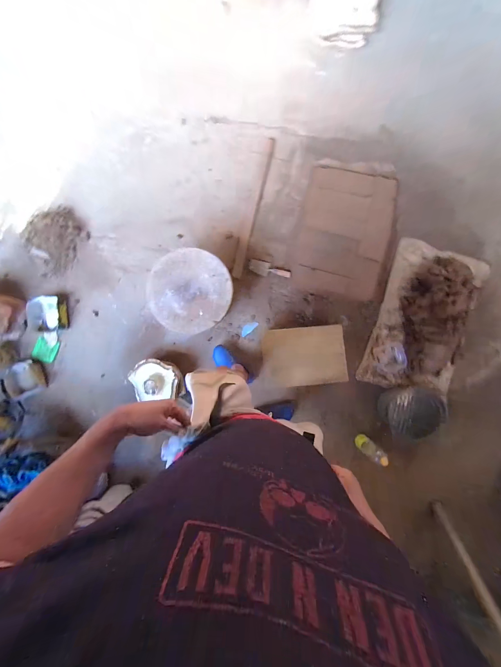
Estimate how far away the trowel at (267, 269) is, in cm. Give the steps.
Opposite edges: (248, 264), (291, 275)
Real size ≈ 26.3 cm
Size in pixels = √((291 − 248)² + (275 − 264)²) = 44 px
Focal length ≈ 240 px
Depth = focal length × real size / size in pixels = 240 × 26.3 / 44 = 143.5 cm
